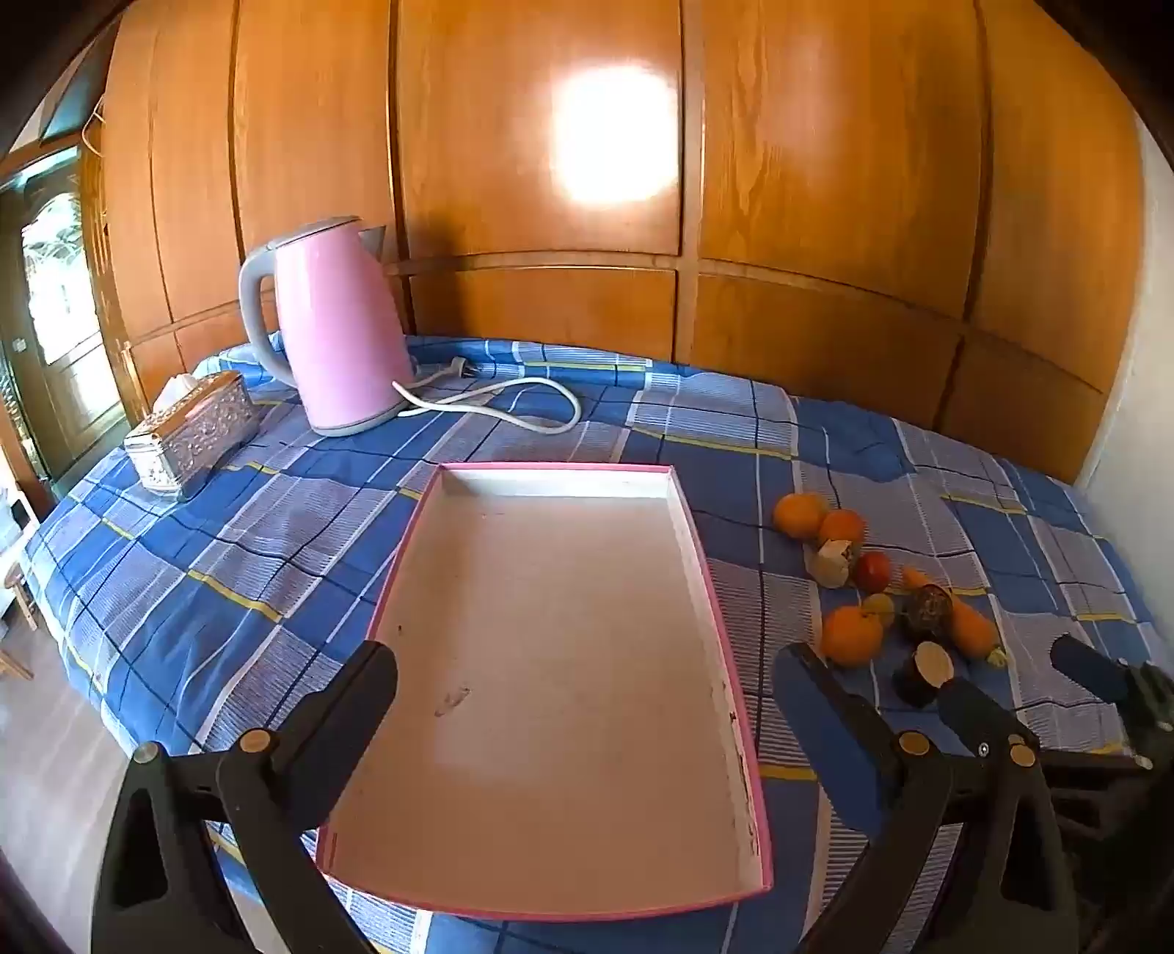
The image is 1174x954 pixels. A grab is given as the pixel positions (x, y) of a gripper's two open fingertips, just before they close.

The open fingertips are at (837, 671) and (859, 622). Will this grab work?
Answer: Yes

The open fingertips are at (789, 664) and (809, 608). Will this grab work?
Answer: No

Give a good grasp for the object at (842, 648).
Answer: [[834, 691], [853, 602]]

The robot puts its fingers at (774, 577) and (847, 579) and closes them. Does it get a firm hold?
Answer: No

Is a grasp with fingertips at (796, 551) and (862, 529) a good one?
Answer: Yes

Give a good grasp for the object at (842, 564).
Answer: [[803, 543], [868, 548]]

